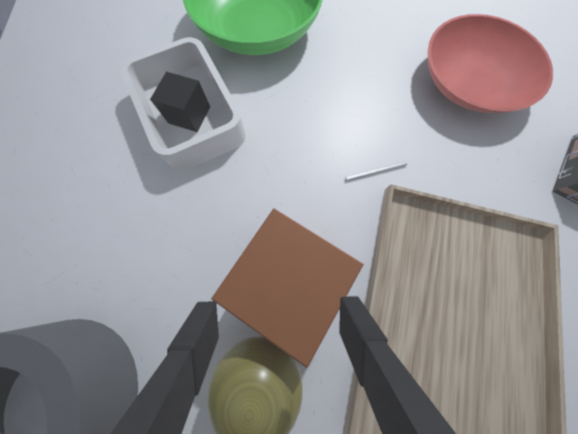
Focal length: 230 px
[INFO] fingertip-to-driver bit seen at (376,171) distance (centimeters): 16.4
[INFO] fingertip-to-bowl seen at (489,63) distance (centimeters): 32.7
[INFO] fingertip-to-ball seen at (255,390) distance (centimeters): 6.0
